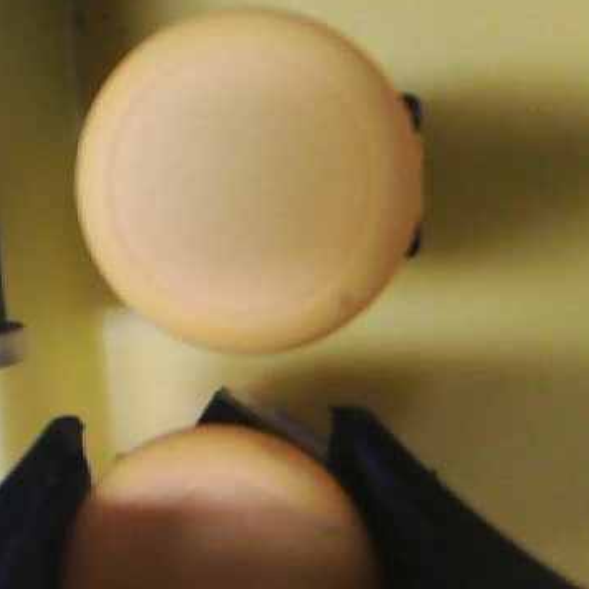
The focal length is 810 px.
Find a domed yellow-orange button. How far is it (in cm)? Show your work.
Pixel: (250, 158)
Edges: (76, 181), (421, 181)
Apparent span = 421 - 76 = 345 px
True span ≈ 3.8 cm
Depth = focal length × true span / apparent span = 810 × 3.8 / 345 = 8.9 cm
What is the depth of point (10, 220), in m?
0.150
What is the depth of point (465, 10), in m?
0.153
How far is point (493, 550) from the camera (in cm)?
7.7
